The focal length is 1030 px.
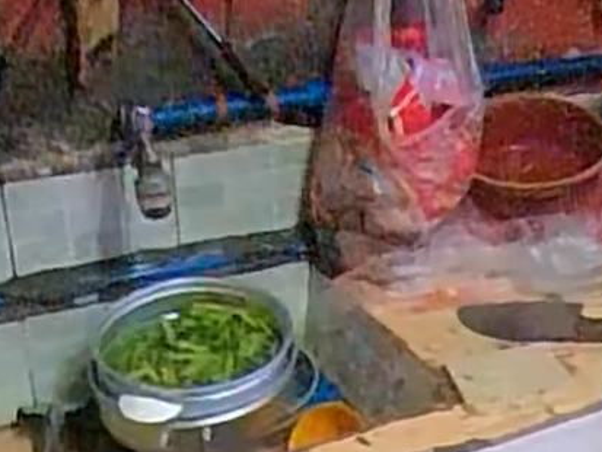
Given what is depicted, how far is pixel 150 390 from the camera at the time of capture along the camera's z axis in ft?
3.735

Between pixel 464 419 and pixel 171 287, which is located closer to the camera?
pixel 464 419

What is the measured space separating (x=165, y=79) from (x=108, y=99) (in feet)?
0.232

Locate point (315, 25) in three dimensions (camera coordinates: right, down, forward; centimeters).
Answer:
(2.0, -26.9, 138.6)

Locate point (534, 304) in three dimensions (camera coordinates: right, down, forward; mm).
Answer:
(286, 96, 1250)

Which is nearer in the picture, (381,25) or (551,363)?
(551,363)

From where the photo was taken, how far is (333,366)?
1288 millimetres

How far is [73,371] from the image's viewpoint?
124.9 cm

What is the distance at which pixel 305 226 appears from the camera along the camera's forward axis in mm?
1362

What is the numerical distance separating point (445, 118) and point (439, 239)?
0.564ft

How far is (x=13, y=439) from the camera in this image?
4.060 ft

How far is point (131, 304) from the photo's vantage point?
4.233 feet

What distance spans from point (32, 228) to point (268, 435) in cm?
37.8

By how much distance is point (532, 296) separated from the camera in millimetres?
1277

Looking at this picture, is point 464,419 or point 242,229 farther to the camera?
point 242,229

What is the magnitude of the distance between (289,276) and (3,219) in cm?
34.7

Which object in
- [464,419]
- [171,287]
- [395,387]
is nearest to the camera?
[464,419]

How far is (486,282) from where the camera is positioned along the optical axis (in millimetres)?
1323

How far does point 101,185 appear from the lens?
4.230 ft

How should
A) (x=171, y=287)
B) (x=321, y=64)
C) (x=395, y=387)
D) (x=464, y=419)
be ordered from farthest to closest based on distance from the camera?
1. (x=321, y=64)
2. (x=171, y=287)
3. (x=395, y=387)
4. (x=464, y=419)

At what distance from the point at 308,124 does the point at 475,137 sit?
0.247 m

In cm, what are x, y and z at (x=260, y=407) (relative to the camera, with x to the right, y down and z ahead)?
(-4.4, 20.1, 116.4)

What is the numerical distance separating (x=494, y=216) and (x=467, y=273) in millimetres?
84
